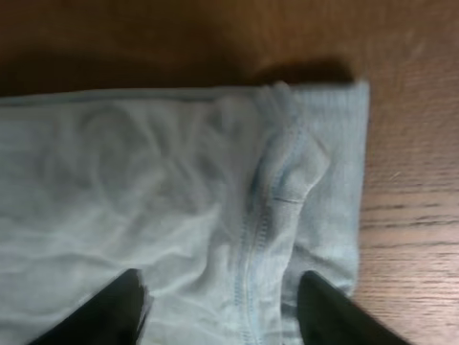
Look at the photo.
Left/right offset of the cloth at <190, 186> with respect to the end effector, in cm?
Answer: Looks like 1.2 cm left.
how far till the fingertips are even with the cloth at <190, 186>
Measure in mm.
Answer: 46 mm forward.
